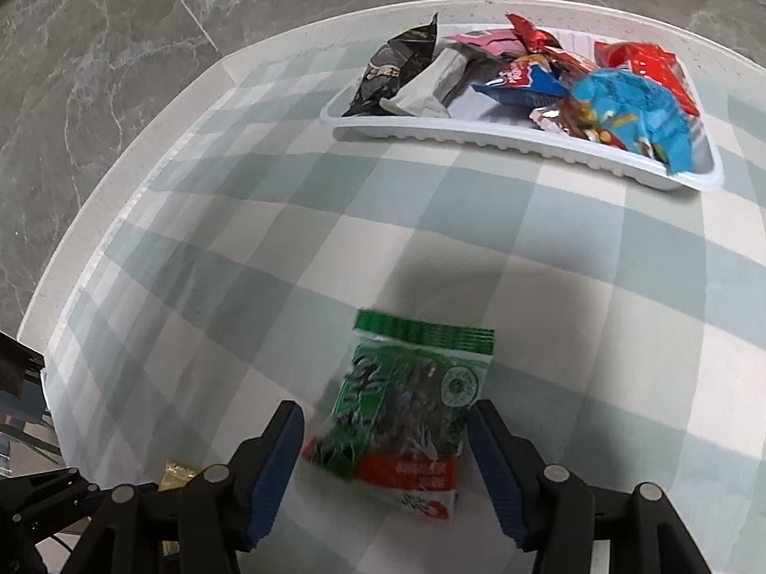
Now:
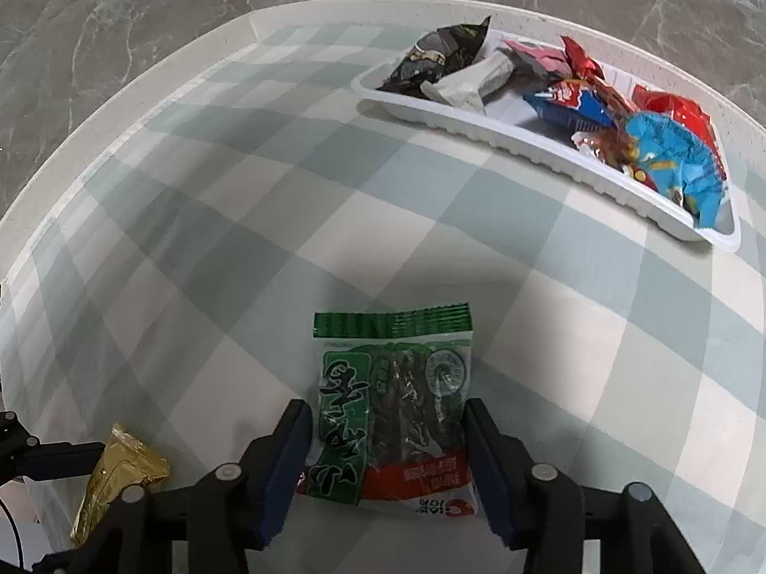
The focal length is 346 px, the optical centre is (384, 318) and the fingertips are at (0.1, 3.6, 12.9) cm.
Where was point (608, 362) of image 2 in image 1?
[597, 330]
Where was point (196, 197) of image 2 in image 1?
[206, 247]
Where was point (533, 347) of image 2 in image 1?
[520, 330]
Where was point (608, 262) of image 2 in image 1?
[587, 231]
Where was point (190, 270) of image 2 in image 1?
[212, 314]
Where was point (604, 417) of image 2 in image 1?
[600, 387]
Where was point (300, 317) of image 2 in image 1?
[309, 341]
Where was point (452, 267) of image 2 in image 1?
[434, 269]
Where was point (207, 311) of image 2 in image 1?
[231, 348]
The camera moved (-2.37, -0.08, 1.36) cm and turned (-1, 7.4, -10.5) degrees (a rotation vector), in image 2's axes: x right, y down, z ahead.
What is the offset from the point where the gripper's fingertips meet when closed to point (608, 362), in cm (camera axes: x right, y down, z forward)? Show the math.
In image 1: (597, 330)
Lens distortion: too large to triangulate
Depth ≈ 12.4 cm
Right of the camera ≈ 9.5 cm
Down from the camera ≈ 1.9 cm
Offset = (right, down, depth) - fingertips = (9.5, 1.9, 12.4) - (0.1, 3.6, 12.9) = (9.4, -1.7, -0.5) cm
Is that point where the fingertips would close? no
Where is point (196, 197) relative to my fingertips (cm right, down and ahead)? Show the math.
In image 1: (206, 247)
Lens distortion: too large to triangulate
Depth ≈ 20.9 cm
Right of the camera ≈ -13.5 cm
Down from the camera ≈ -8.7 cm
Offset = (right, down, depth) - fingertips = (-13.5, -8.7, 20.9) - (0.1, 3.6, 12.9) = (-13.6, -12.3, 8.0) cm
Is that point where the fingertips would close? no
